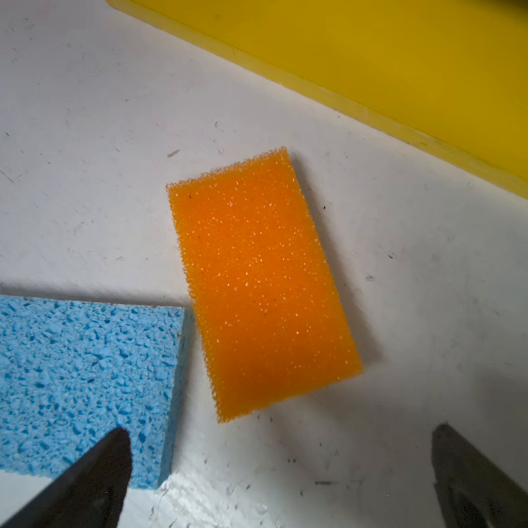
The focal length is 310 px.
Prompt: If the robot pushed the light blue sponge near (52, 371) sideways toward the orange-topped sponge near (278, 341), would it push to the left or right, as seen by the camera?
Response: right

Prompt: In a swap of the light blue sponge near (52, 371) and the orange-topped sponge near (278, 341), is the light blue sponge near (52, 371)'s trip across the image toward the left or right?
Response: right

